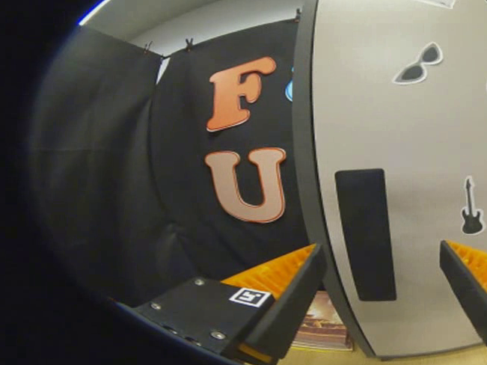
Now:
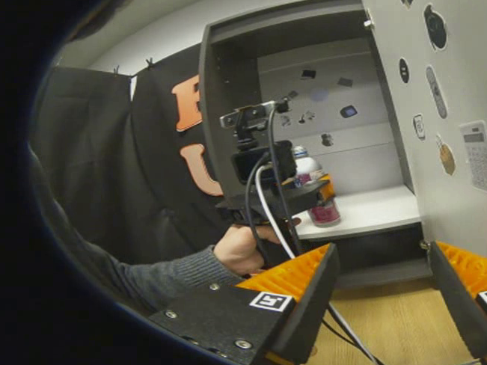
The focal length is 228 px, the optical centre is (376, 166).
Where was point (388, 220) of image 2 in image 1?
hidden
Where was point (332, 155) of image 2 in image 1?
hidden
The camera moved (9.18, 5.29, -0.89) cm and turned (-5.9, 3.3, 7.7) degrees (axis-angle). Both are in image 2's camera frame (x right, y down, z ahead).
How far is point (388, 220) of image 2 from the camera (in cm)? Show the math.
Same point in image 1: hidden, so can't triangulate
Depth ≈ 52.7 cm
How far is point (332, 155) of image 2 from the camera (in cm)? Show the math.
Same point in image 1: hidden, so can't triangulate
Depth ≈ 80.6 cm
